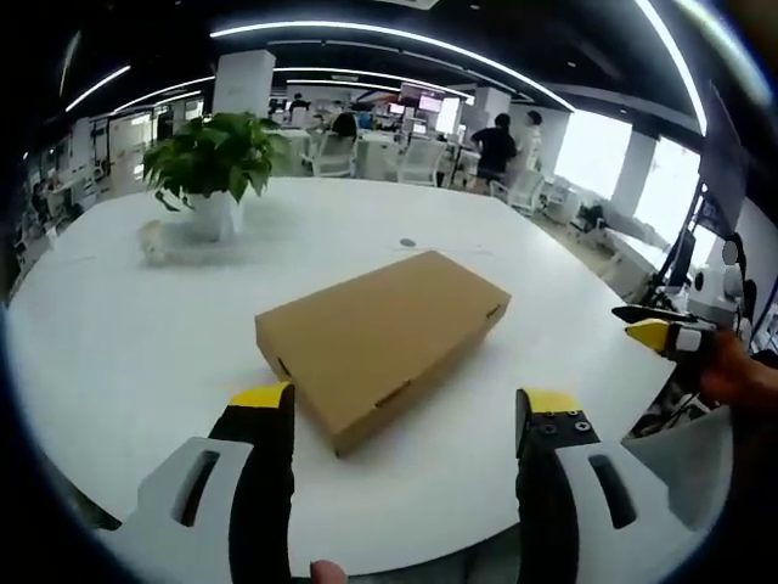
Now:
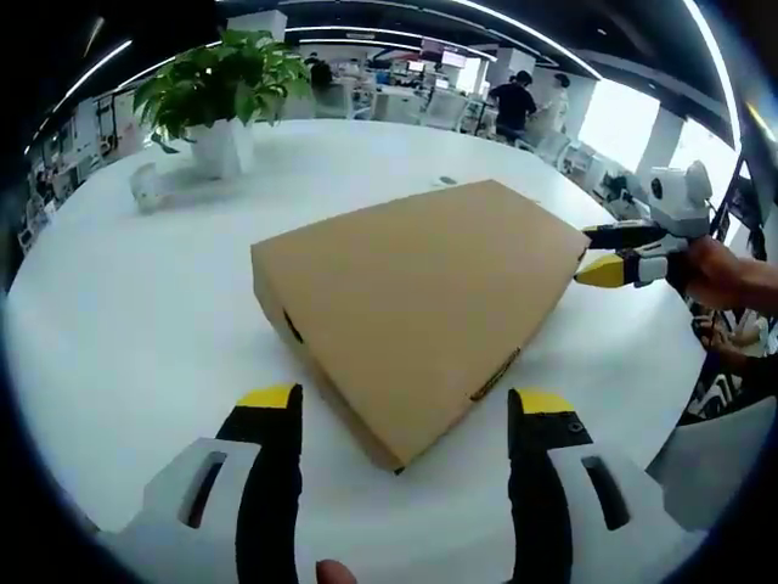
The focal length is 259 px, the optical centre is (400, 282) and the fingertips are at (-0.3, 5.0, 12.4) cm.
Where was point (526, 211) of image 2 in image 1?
[459, 278]
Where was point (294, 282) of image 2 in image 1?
[285, 342]
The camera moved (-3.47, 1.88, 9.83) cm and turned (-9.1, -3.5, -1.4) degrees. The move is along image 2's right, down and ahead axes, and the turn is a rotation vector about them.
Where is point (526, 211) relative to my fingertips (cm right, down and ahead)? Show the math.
Same point in image 1: (459, 278)
Lens distortion: too large to triangulate
Depth by eye ≈ 24.5 cm
Right of the camera ≈ 13.5 cm
Down from the camera ≈ -7.6 cm
From the fingertips = (right, down, depth) - fingertips = (13.5, -7.6, 24.5) - (-0.3, 5.0, 12.4) = (13.8, -12.6, 12.1) cm
Would closing now pinch that exact spot? no
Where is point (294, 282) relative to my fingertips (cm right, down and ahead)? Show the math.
Same point in image 1: (285, 342)
Lens distortion: too large to triangulate
Depth by eye ≈ 13.5 cm
Right of the camera ≈ -5.8 cm
Down from the camera ≈ 0.0 cm
From the fingertips = (right, down, depth) - fingertips = (-5.8, 0.0, 13.5) - (-0.3, 5.0, 12.4) = (-5.5, -5.0, 1.1) cm
Would closing now pinch that exact spot? no
